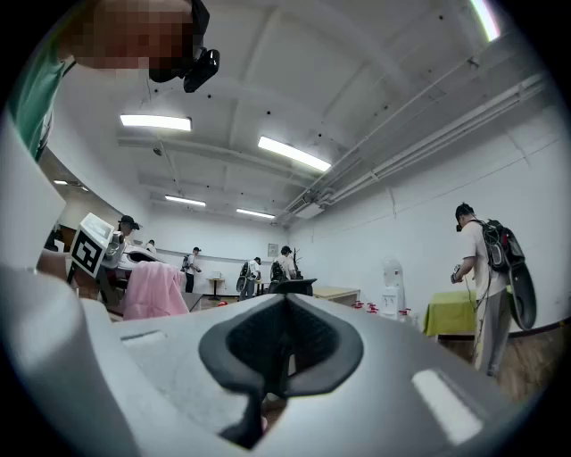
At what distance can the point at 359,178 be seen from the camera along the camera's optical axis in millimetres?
2294

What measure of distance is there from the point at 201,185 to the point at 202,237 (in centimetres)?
203.4

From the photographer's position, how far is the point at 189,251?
14.380 ft

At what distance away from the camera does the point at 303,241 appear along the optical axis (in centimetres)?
505.0

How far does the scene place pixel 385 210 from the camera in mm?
2359

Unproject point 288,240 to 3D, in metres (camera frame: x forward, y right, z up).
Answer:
(6.278, 0.117, -0.656)

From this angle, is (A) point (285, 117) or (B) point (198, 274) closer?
(A) point (285, 117)

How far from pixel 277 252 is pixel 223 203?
3077 mm

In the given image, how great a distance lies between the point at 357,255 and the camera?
9.298 ft

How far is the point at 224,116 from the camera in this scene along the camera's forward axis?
2000 mm

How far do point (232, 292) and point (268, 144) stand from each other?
16.596ft

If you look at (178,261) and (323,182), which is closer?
(323,182)

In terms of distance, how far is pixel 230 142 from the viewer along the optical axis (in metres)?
2.528

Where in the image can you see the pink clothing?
(153, 290)

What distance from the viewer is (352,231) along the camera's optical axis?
3074 millimetres

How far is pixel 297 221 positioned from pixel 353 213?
2.893 m

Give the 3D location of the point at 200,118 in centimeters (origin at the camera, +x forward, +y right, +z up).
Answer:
(194.3, -168.5, 213.0)
